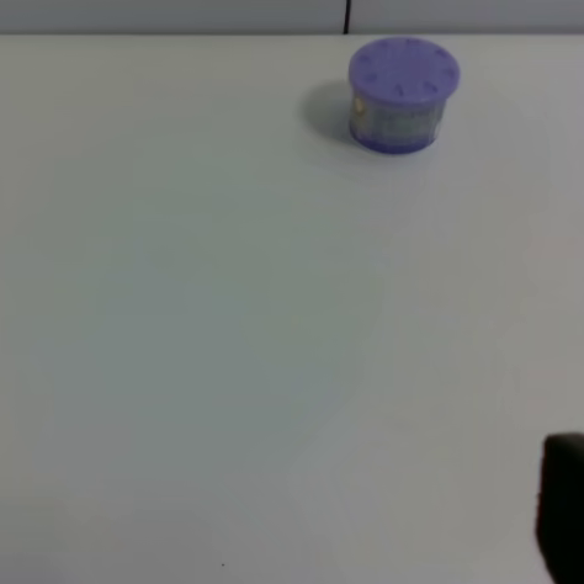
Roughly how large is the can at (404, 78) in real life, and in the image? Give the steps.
Physical span ≈ 8.8 cm
Edge pixels: (404, 37), (404, 153)
Span in the image = 153 - 37 = 116 px
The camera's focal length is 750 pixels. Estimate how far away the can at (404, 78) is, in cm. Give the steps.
Distance = focal length · physical span / span in the image = 750 · 8.8 / 116 = 56.9 cm
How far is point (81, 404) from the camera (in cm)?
41.9
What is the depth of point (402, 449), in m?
0.396
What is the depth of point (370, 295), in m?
0.468
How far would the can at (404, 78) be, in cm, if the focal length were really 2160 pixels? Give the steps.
Distance = focal length · physical span / span in the image = 2160 · 8.8 / 116 = 163.9 cm
